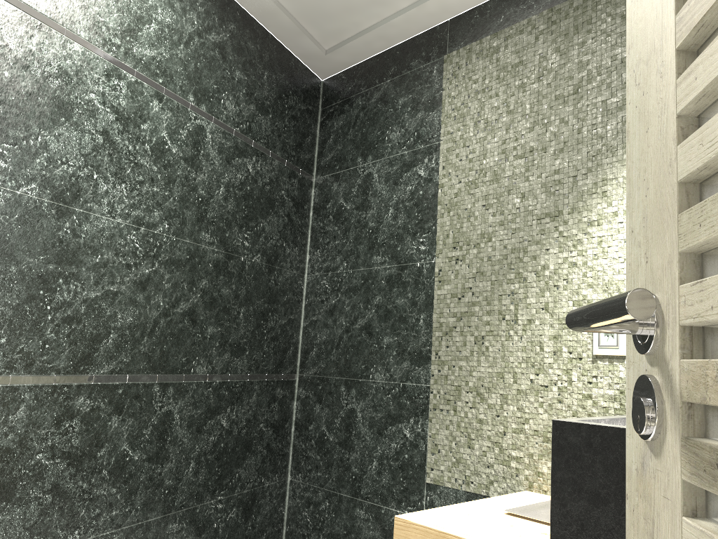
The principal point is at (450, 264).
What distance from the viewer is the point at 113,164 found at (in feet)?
7.21

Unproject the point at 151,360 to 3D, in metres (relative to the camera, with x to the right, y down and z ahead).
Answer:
(-1.16, 0.37, 2.36)

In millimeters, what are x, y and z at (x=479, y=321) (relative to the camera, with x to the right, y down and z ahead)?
(119, 233, 2513)

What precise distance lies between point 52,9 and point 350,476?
2224mm

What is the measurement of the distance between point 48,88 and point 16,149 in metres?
0.24

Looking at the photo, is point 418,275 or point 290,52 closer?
point 418,275

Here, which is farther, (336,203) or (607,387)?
(336,203)

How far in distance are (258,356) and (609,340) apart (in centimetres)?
177

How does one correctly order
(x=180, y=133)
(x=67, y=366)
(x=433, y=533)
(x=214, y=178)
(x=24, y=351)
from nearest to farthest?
(x=433, y=533), (x=24, y=351), (x=67, y=366), (x=180, y=133), (x=214, y=178)

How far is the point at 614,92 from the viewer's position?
2229mm

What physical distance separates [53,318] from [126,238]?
0.40 meters

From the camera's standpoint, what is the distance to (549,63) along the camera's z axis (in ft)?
8.08

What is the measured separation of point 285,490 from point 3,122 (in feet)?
7.26

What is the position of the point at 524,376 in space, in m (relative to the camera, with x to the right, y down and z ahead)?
(0.28, 0.42, 2.32)

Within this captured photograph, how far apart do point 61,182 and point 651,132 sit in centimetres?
201

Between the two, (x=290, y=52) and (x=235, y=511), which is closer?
(x=235, y=511)

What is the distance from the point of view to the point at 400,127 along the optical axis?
3.07m

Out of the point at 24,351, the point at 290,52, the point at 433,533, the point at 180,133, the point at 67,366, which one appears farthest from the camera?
the point at 290,52

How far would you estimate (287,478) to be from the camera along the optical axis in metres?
3.27

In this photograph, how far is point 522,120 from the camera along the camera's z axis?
2.52 m

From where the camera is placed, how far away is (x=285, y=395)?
3.26 meters

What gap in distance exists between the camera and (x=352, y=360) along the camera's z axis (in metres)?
3.06

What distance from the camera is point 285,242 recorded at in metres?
3.27
